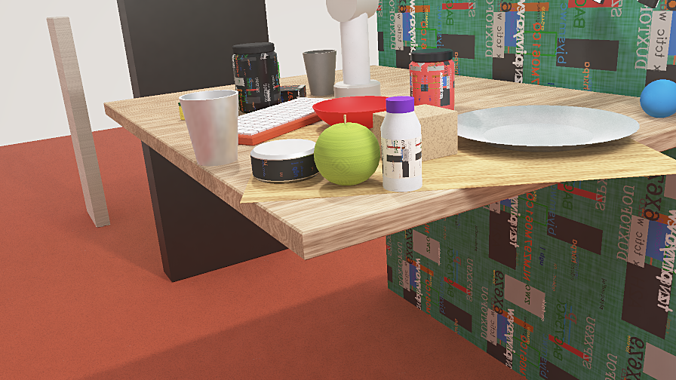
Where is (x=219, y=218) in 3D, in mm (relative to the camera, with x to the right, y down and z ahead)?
(-435, 103, 2160)

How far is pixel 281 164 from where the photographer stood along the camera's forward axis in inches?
26.84

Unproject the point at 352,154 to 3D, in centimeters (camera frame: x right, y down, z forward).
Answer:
(1.6, -3.8, 63.3)

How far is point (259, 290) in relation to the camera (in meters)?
2.031

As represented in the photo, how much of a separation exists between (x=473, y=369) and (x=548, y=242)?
0.427 m

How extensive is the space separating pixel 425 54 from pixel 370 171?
31.0 cm

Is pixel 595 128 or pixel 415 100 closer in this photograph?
pixel 595 128

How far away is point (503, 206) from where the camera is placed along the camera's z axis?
143.0 cm

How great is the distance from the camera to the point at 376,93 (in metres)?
1.164

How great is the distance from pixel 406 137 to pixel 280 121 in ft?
1.238

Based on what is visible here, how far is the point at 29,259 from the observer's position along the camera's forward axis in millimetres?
2411

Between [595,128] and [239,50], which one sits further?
[239,50]

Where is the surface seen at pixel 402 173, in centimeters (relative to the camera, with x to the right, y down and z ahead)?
(6.9, -1.7, 63.2)

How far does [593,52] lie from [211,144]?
30.40 inches

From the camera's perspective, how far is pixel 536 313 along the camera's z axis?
1.413 m

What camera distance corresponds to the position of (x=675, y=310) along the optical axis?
3.604 ft

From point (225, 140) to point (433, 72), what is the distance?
32.9 cm

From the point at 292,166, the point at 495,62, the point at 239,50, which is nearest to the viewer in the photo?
the point at 292,166

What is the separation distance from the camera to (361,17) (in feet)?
3.688

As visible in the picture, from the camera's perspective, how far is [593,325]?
4.174ft

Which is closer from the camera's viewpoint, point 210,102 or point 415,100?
point 210,102

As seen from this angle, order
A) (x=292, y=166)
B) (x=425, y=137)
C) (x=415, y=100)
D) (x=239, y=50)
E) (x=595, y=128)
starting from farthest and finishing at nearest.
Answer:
(x=239, y=50)
(x=415, y=100)
(x=595, y=128)
(x=425, y=137)
(x=292, y=166)

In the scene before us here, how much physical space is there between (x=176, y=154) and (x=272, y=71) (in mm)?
305
